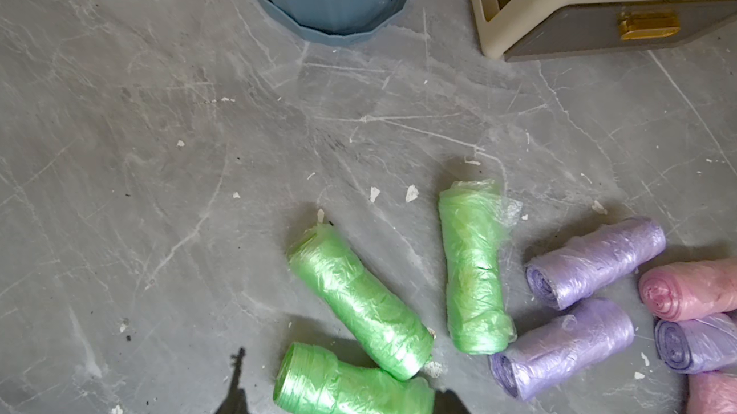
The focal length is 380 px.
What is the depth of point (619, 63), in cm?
34.4
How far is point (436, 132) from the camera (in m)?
0.30
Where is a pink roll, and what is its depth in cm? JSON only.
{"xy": [696, 289], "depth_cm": 28.7}
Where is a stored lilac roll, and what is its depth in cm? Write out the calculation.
Position in the image: (601, 256)
Edges: (533, 292), (659, 226)
Span in the image = √((659 − 533)² + (292 − 226)²) = 142 px
Real span ≈ 10.4 cm
Distance from the camera = focal length × real span / span in the image = 380 × 10.4 / 142 = 27.8 cm
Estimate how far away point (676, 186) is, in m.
0.34
